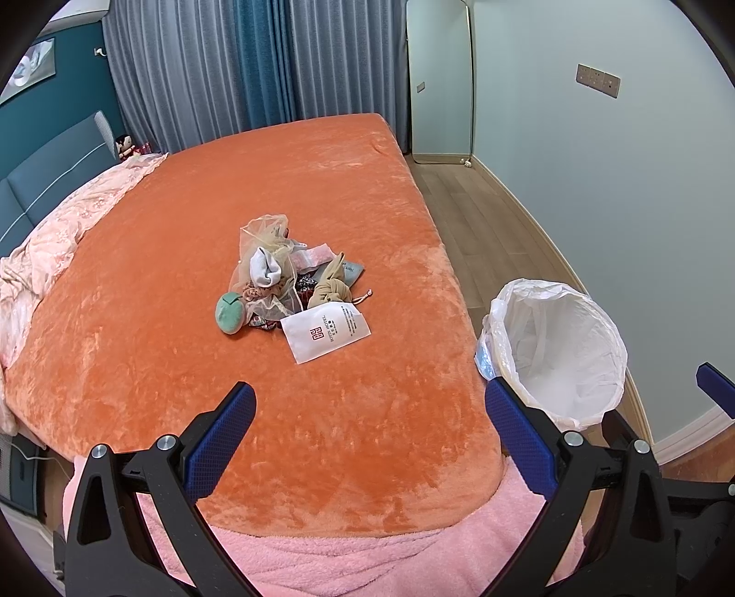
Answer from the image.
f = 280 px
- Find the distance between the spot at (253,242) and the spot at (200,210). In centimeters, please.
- around 48.4 centimeters
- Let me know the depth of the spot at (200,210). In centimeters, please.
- around 72.9 centimeters
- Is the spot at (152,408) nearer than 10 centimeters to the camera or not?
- no
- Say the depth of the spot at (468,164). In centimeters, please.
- around 194.1 centimeters
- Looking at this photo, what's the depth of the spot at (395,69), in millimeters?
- around 1509 millimeters
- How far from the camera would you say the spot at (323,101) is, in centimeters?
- around 165.7 centimeters
